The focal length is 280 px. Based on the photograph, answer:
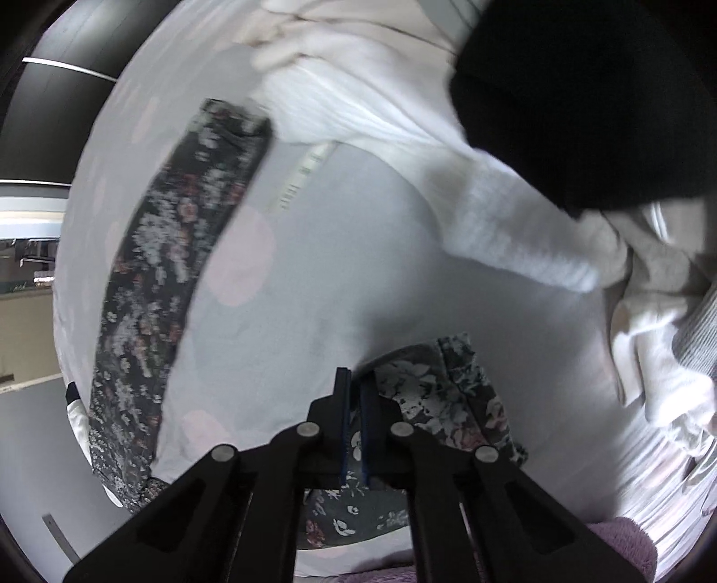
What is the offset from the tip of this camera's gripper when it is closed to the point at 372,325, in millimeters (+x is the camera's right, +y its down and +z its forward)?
(9, -23, 38)

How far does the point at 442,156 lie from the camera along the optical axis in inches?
5.36

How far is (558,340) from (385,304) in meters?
0.109

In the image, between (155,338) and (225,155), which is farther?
(155,338)

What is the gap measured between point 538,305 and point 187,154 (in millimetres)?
276

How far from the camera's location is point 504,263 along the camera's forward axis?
0.130m

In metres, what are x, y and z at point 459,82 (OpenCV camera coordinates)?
(0.049, -0.103, 0.091)

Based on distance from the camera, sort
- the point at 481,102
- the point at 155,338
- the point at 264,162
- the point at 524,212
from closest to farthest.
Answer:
1. the point at 481,102
2. the point at 524,212
3. the point at 264,162
4. the point at 155,338

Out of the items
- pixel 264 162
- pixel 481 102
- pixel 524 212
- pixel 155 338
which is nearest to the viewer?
pixel 481 102

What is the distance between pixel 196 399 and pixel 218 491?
0.234m

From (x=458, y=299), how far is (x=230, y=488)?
0.139 m

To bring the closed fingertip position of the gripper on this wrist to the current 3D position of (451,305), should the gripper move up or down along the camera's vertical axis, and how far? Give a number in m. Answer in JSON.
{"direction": "up", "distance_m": 0.035}

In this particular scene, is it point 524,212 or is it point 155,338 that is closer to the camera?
point 524,212

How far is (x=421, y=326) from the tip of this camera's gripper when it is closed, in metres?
0.052

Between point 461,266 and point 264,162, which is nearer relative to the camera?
point 461,266

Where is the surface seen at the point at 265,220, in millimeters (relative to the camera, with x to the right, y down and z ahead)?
(-65, -60, 187)

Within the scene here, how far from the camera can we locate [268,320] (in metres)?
0.194

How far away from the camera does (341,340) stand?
175 millimetres

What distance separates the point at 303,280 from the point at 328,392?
0.254 feet

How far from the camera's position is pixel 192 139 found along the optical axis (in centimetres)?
16.9

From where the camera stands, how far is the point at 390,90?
0.116 metres

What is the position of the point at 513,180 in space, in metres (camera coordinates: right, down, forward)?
(0.085, -0.066, 0.119)

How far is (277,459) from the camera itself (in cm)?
6.5

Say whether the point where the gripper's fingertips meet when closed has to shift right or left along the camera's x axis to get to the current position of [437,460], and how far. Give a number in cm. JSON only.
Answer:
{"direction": "right", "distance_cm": 2.1}

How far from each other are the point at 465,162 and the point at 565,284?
0.287 ft

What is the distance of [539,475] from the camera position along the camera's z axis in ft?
0.443

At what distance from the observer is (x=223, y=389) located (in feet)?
0.722
